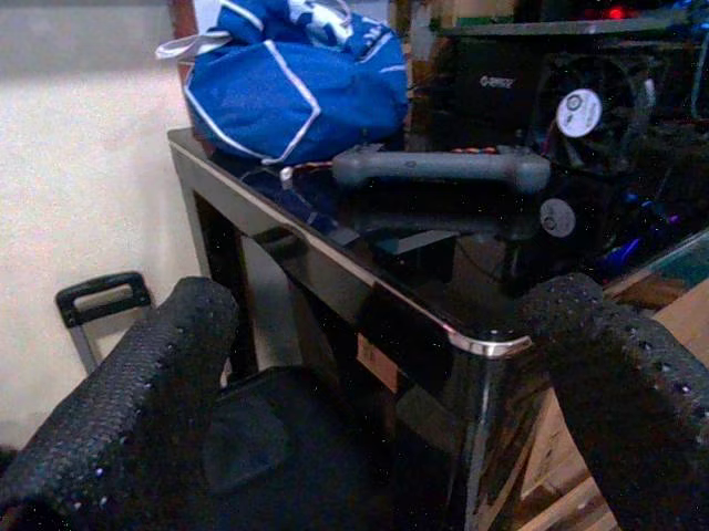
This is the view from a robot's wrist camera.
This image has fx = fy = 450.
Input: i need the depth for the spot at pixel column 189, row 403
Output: 3.0 inches
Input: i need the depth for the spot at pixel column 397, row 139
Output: 23.4 inches
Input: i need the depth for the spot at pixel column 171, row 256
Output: 34.3 inches
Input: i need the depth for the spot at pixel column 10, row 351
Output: 30.9 inches
